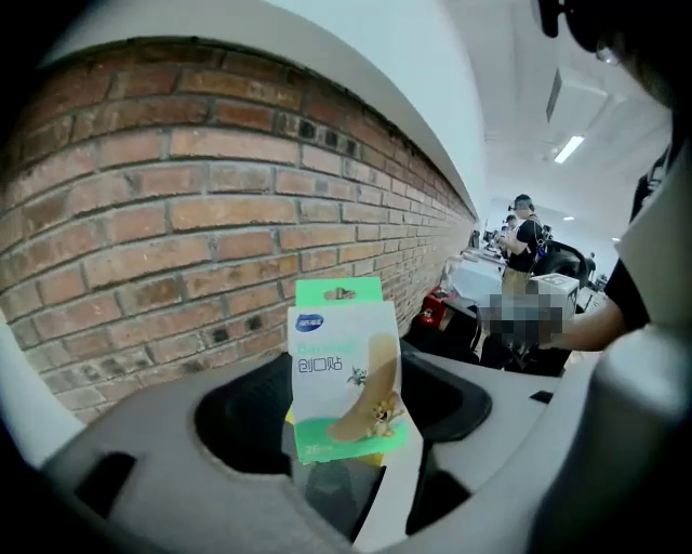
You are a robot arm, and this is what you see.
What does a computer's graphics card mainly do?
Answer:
It renders images for the display
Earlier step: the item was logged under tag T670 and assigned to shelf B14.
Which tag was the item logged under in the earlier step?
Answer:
The item was logged under tag T670.
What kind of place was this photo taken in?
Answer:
It is an indoor room with a brick wall, a white ceiling and bright ceiling lights.
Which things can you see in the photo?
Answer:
I can see a small green and white box, a brick wall, a gripper, people, a table and ceiling lights.
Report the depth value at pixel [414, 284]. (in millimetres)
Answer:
1041
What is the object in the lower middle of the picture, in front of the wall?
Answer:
A box of adhesive bandages
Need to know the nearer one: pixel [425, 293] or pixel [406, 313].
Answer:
pixel [406, 313]
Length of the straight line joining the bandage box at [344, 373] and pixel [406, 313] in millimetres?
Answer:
1105
